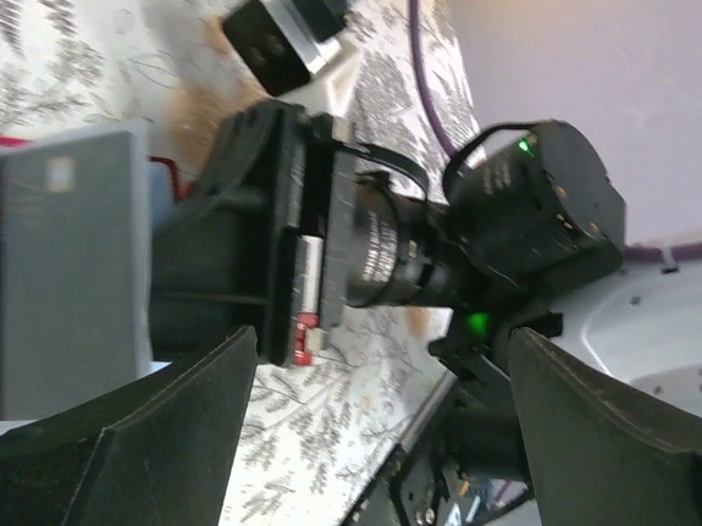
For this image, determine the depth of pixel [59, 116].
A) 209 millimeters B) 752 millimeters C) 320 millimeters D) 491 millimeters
A
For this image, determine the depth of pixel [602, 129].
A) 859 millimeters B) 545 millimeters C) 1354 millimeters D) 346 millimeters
B
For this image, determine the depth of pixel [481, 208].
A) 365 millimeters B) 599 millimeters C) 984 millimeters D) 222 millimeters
D
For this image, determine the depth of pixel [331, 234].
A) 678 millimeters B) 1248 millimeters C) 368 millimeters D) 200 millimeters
D
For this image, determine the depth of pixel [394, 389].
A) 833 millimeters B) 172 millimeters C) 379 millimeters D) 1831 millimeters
C
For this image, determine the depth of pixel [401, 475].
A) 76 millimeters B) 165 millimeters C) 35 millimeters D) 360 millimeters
D
